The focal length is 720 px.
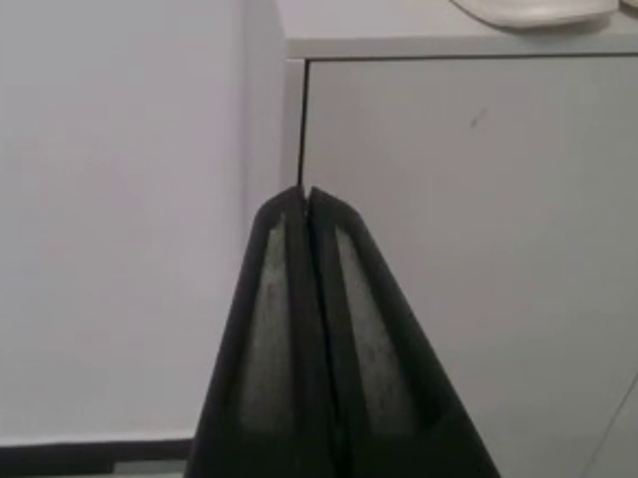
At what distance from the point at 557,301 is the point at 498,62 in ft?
0.487

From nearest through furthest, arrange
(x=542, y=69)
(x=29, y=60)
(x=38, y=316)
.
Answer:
1. (x=542, y=69)
2. (x=29, y=60)
3. (x=38, y=316)

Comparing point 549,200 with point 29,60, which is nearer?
point 549,200

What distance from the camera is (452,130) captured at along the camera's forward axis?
30.1cm

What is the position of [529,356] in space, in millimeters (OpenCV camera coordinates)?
(114, 65, 408)

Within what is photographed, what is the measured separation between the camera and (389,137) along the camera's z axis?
29.7cm

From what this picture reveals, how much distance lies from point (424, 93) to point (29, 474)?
688 millimetres

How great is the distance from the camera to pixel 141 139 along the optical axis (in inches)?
21.39

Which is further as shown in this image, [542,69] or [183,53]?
[183,53]

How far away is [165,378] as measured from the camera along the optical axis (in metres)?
0.718

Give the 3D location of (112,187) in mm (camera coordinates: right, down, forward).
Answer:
(-169, -42, 566)

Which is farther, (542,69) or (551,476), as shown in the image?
(551,476)

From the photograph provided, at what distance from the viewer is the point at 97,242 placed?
59.6 cm

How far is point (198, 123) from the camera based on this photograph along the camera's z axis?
54.2 centimetres

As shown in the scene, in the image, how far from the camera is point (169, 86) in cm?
52.0

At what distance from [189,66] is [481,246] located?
0.270 meters

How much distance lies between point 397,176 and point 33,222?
380 mm

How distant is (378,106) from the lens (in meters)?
0.287

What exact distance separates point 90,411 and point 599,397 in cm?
50.8

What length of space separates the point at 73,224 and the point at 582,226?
402mm

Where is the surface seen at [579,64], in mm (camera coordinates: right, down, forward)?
(101, -69, 295)

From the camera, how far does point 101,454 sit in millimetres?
771

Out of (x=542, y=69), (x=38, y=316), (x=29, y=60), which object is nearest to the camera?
(x=542, y=69)
